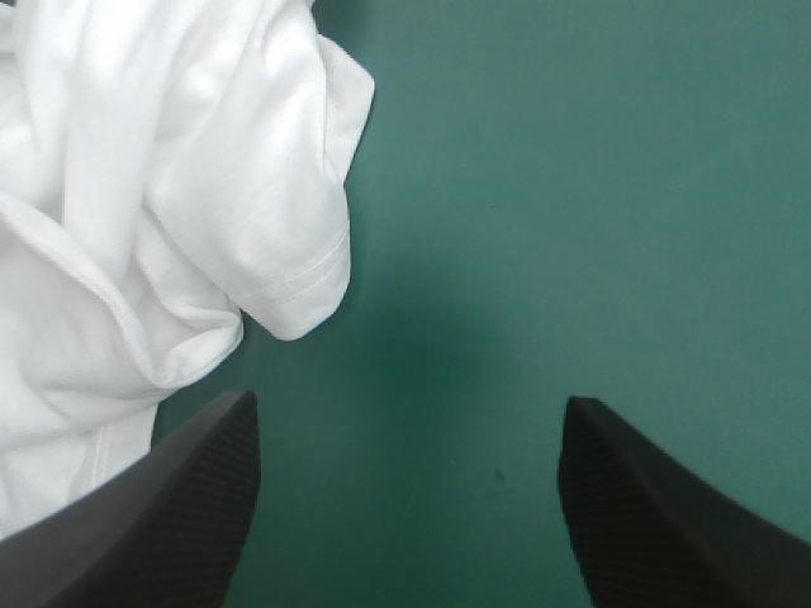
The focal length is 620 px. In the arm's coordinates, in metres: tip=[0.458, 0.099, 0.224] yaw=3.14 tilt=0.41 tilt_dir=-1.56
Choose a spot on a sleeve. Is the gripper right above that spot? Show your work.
Sleeve: pixel (251, 199)
Where the gripper would land: (407, 369)
Error right in the image ≈ -0.060 m
Error up in the image ≈ 0.064 m
Image right, in the arm's axes = (cos(yaw), sin(yaw)) = (cos(3.14), sin(3.14)) = (-1.000, 0.002)
Image up, in the arm's axes = (-sin(yaw), cos(yaw)) = (-0.002, -1.000)
Move = error right × image right + error up × image up = -0.060 × (-1.000, 0.002) + 0.064 × (-0.002, -1.000) = (0.060, -0.064) m
Target = tip + move = (0.458, 0.099) + (0.060, -0.064) = (0.518, 0.035) m
Distance to move = √(0.060² + (-0.064)²) = 0.088 m
Lined up (within 0.02 m)? 0.088 ≥ 0.02, so no
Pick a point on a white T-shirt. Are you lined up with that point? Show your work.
White T-shirt: pixel (179, 133)
Where the gripper would land: (407, 369)
Error right in the image ≈ -0.087 m
Error up in the image ≈ 0.088 m
Image right, in the arm's axes = (cos(yaw), sin(yaw)) = (cos(3.14), sin(3.14)) = (-1.000, 0.002)
Image up, in the arm's axes = (-sin(yaw), cos(yaw)) = (-0.002, -1.000)
Move = error right × image right + error up × image up = -0.087 × (-1.000, 0.002) + 0.088 × (-0.002, -1.000) = (0.087, -0.088) m
Target = tip + move = (0.458, 0.099) + (0.087, -0.088) = (0.545, 0.011) m
Distance to move = √(0.087² + (-0.088)²) = 0.124 m
Lined up (within 0.02 m)? 0.124 ≥ 0.02, so no
